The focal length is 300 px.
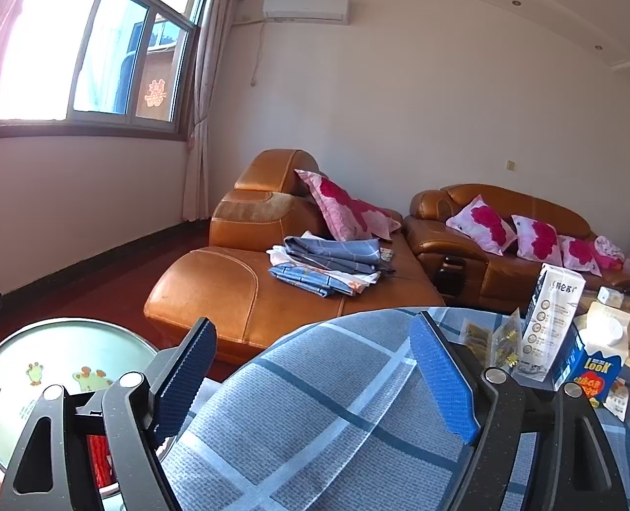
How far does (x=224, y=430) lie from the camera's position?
17.6 centimetres

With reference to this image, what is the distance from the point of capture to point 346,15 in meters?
2.029

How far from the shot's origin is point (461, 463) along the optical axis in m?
0.168

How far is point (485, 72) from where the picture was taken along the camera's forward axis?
82.37 inches

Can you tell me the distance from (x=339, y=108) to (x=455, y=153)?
1.116 meters

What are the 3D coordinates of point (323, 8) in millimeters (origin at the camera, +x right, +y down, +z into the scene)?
(82, -2183, 1992)

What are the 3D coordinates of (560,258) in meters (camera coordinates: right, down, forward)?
(1.919, 0.053, 1.774)

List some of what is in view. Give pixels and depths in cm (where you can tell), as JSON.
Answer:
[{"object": "blue LOOK carton", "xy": [591, 363]}, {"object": "white carton", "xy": [551, 324], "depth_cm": 24.6}]

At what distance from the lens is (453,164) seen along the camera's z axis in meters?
2.392

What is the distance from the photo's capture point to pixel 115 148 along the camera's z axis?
151.0cm

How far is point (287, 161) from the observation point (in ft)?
5.091

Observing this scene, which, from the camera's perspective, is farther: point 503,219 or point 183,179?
point 183,179

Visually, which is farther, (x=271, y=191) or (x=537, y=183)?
(x=537, y=183)

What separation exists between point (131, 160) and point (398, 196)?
2165 millimetres

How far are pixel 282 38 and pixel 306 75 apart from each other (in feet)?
1.561

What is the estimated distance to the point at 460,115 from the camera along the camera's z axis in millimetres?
2263

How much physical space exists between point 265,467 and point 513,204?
8.774 feet

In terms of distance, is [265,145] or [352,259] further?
[265,145]
